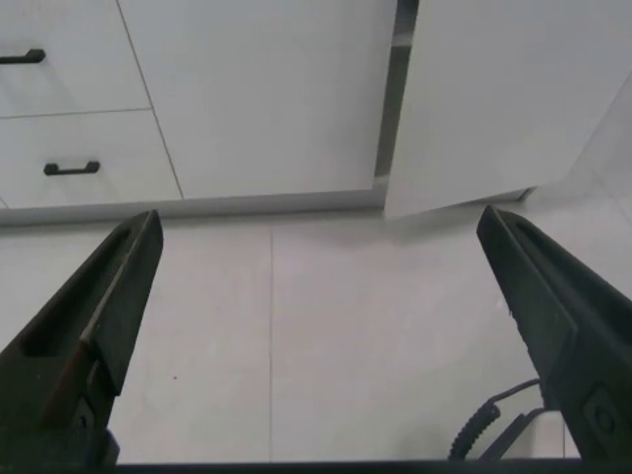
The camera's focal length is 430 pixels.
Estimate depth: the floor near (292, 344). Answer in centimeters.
77.2

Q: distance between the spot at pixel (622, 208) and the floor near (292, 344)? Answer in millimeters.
850

